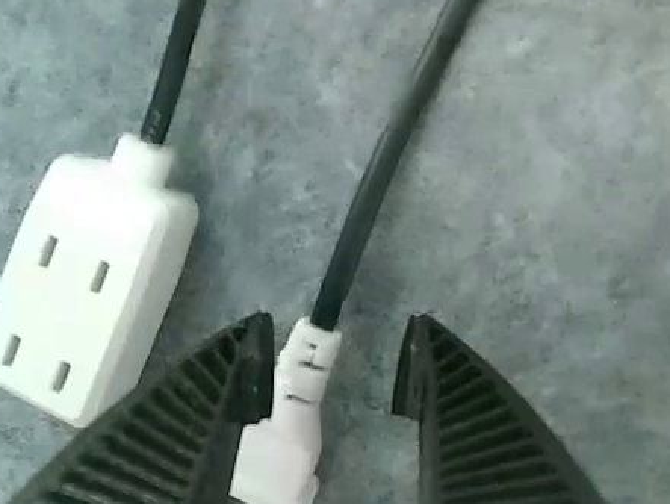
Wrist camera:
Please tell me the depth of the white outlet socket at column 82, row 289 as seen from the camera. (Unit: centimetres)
13.3 cm.
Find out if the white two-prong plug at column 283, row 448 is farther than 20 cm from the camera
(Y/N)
N.
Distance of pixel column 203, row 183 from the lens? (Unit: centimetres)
14.7 cm.
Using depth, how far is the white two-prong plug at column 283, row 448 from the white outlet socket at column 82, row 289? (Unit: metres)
0.050 m.
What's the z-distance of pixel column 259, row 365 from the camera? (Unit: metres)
0.116 m.
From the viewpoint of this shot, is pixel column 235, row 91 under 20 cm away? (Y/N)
Y.
